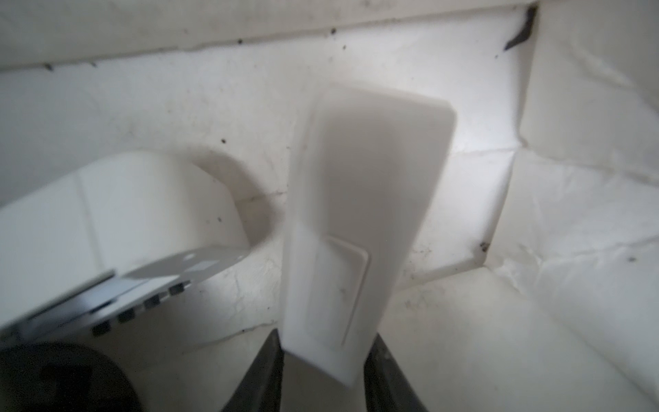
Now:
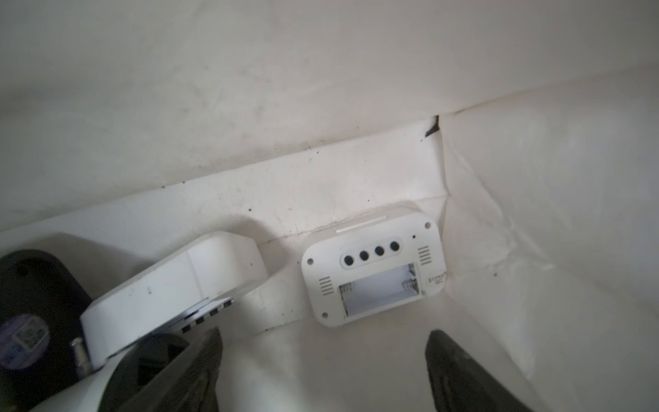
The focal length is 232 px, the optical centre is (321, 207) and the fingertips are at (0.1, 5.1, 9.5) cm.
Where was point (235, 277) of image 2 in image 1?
[181, 235]
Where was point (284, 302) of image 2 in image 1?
[272, 290]
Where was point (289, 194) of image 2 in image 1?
[286, 122]
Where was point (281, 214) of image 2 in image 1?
[275, 154]
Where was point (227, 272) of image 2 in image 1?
[164, 222]
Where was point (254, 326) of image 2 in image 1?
[225, 326]
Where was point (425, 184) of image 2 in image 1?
[489, 129]
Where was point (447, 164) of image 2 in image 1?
[531, 96]
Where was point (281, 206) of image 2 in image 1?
[276, 142]
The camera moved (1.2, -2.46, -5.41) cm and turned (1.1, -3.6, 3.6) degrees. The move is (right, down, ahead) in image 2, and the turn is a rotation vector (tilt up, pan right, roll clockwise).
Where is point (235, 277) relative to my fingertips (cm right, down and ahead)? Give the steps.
In image 1: (181, 235)
Lens distortion: small, but non-square pixels can throw off triangulation
Depth ≈ 11.4 cm
Right of the camera ≈ -4.3 cm
Down from the camera ≈ 3.2 cm
Offset = (right, down, depth) - fingertips = (-4.3, 3.2, 11.4) - (0.1, 5.1, 9.5) = (-4.4, -1.9, 1.9) cm
Between the fingers? no
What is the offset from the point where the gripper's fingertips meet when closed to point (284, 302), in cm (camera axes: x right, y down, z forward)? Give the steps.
In image 1: (272, 290)
Lens distortion: small
Corrected for the turn = (272, 290) rotated by (-1.1, 3.6, -3.6) degrees = (292, 297)
Parallax in x = 292 - 284 = 8 px, too small to triangulate
Depth ≈ 16.0 cm
Right of the camera ≈ -2.6 cm
Down from the camera ≈ 6.2 cm
Offset = (right, down, depth) - fingertips = (-2.6, 6.2, 16.0) - (0.1, 5.1, 9.5) = (-2.7, 1.1, 6.5) cm
Between the fingers? no
